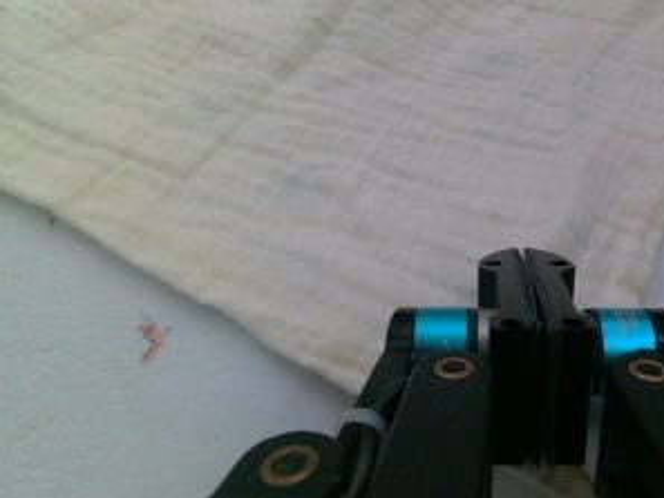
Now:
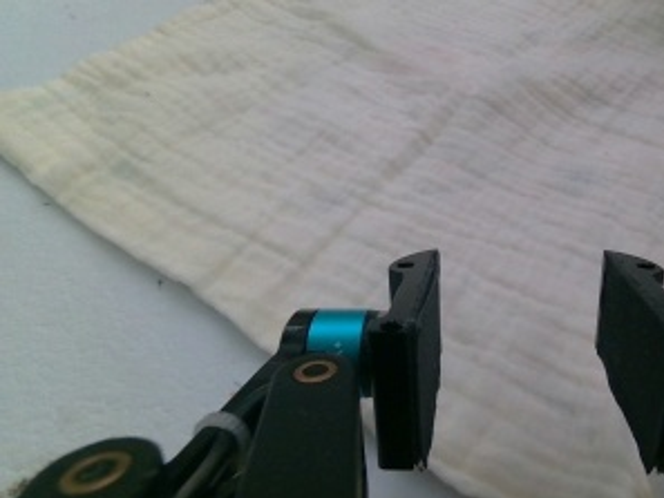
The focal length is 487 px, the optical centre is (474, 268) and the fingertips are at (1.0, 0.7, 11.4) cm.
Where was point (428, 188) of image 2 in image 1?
[324, 84]
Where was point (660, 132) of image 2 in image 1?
[594, 5]
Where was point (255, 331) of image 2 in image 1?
[126, 248]
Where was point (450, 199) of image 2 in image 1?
[349, 94]
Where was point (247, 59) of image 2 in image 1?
out of view
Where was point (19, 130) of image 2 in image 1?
out of view
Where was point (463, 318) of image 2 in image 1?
[360, 214]
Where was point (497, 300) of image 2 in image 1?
[398, 193]
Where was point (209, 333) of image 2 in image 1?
[87, 261]
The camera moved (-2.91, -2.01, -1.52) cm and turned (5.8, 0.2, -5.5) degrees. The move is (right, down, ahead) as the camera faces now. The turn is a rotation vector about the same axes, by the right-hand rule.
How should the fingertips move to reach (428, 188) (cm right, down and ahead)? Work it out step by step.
Match in image 1: (324, 84)
Lens distortion: small
Corrected for the turn = (324, 84) rotated by (-5.8, -0.2, 5.5) degrees = (343, 125)
Disparity in x = 343 - 428 = -85 px
Pixels from centre = 343 - 474 = -131 px
Depth = (focal length × move right - pixels from centre × move ahead) / disparity = (487 × (-2.91) - (-131) × (-1.52)) / (-85) = (-1417.17 - 199.12) / (-85) = -1616.29 / (-85) = 19.0 cm
Right of the camera = (x - centre x) × depth / focal length = (428 - 474) × 19.0 / 487 = -1.8 cm
Down from the camera = (y - centre y) × depth / focal length = (188 - 268) × 19.0 / 487 = -3.1 cm
Offset = (right, down, depth) - fingertips = (-1.8, -3.1, 19.0) - (1.0, 0.7, 11.4) = (-2.8, -3.8, 7.6) cm
If I closed now, would that point be between the fingertips? no
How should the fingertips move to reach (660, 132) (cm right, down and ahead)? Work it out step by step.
Match in image 1: (594, 5)
Lens distortion: small
Corrected for the turn = (594, 5) rotated by (-5.8, -0.2, 5.5) degrees = (608, 77)
Disparity in y = 77 - 132 = -55 px
Pixels from centre = 77 - 268 = -191 px
Depth = (focal length × move down - pixels from centre × move ahead) / disparity = (487 × (-2.01) - (-191) × (-1.52)) / (-55) = (-978.87 - 290.32) / (-55) = -1269.19 / (-55) = 23.1 cm
Right of the camera = (x - centre x) × depth / focal length = (660 - 474) × 23.1 / 487 = 8.8 cm
Down from the camera = (y - centre y) × depth / focal length = (132 - 268) × 23.1 / 487 = -6.5 cm
Offset = (right, down, depth) - fingertips = (8.8, -6.5, 23.1) - (1.0, 0.7, 11.4) = (7.8, -7.2, 11.7) cm
If I closed now, would that point be between the fingertips? no
